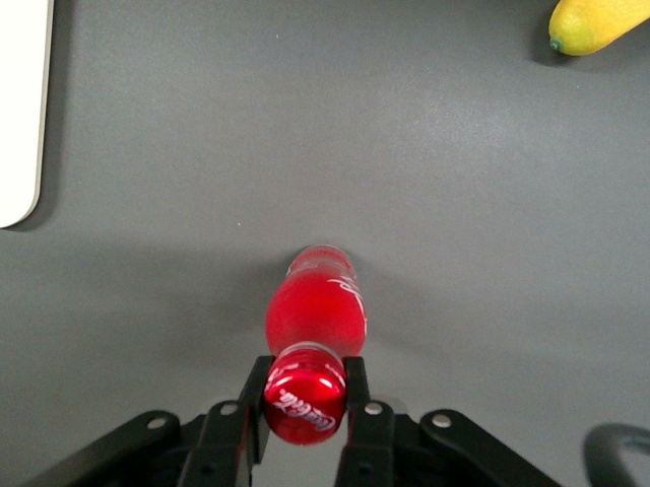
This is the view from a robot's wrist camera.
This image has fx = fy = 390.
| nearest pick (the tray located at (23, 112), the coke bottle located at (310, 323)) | The coke bottle |
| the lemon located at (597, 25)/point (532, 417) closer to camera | The lemon located at (597, 25) |
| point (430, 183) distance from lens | 31 centimetres |
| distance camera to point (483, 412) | 34 centimetres |
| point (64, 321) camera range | 32 centimetres |
